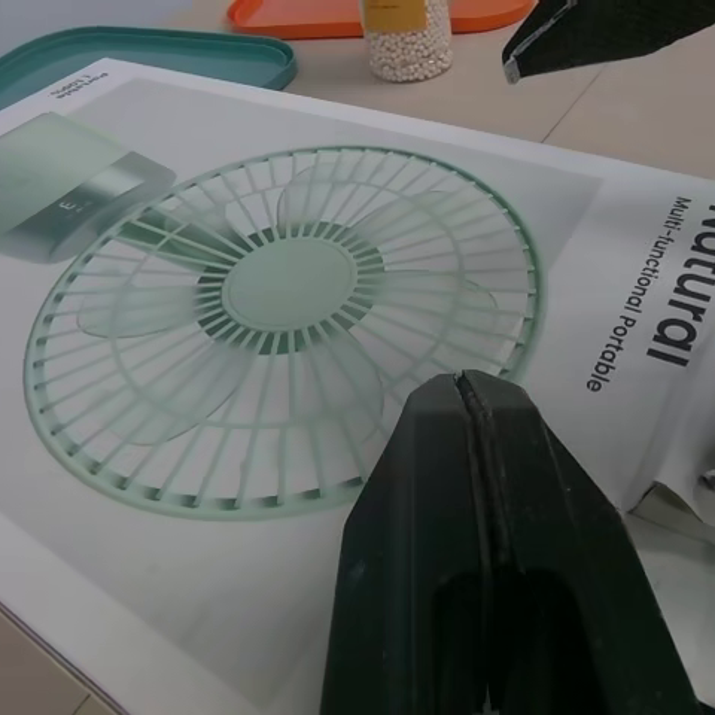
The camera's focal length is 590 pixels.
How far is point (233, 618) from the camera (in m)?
0.085
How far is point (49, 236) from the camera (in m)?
0.151
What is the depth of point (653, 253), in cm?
12.8
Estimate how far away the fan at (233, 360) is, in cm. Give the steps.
Real span ≈ 11.0 cm
Edge pixels: (78, 477), (475, 180)
Span in pixels = √((475 - 78)² + (477 - 180)²) = 496 px
Distance from the camera = focal length · real span / span in pixels = 590 · 11.0 / 496 = 13.1 cm
